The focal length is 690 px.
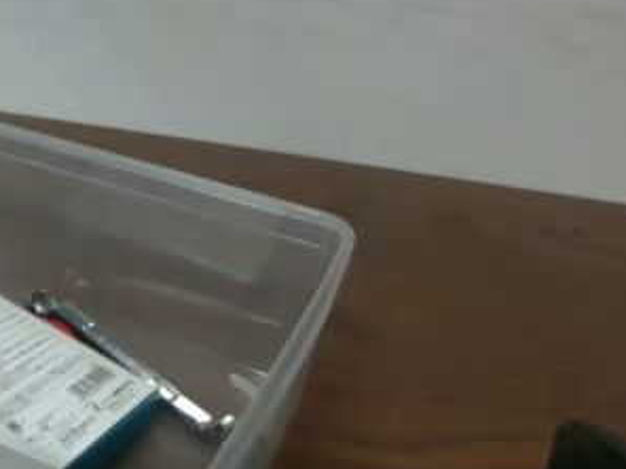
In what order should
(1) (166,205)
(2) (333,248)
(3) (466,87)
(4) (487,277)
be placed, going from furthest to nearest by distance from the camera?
1. (3) (466,87)
2. (4) (487,277)
3. (1) (166,205)
4. (2) (333,248)

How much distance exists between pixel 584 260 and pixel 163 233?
0.330 metres

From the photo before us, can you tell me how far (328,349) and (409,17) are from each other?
296 millimetres

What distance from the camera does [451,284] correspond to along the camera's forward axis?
0.476m

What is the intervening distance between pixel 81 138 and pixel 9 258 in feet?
0.754

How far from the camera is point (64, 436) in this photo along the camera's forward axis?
266mm

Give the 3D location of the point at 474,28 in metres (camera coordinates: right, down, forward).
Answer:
(0.125, -0.163, 0.562)

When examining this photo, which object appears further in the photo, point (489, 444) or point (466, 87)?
point (466, 87)

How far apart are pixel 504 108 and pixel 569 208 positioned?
0.329ft

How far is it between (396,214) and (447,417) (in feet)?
0.722

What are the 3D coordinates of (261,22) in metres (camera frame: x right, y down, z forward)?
(-0.044, -0.177, 0.567)

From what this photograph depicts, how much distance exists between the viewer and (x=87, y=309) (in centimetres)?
38.9

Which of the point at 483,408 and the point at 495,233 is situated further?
the point at 495,233

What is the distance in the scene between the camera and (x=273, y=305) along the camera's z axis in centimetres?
34.8

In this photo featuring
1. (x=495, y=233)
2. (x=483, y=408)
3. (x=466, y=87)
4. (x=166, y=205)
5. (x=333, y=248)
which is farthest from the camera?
(x=466, y=87)

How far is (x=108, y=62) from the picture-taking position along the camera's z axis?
591 mm

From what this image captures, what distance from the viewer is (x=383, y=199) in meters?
0.575

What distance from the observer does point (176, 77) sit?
59.5 centimetres

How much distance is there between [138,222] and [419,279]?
207 mm

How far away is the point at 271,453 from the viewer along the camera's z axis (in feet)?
1.039

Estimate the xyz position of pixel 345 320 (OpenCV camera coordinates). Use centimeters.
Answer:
(1.8, 5.2, 42.3)

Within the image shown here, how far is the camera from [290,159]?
618 mm

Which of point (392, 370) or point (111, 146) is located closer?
point (392, 370)
